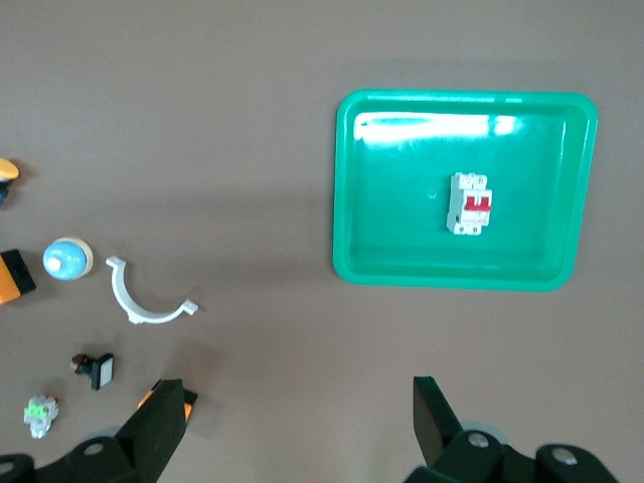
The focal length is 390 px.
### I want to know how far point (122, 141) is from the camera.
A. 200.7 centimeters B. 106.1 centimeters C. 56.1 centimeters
C

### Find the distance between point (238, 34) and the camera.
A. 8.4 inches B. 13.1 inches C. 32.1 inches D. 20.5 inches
D

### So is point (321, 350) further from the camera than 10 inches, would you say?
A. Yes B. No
A

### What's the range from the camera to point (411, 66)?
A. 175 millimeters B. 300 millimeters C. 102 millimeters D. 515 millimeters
D

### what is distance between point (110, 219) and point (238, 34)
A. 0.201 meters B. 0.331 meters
B

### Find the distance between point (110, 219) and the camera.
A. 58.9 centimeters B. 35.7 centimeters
A

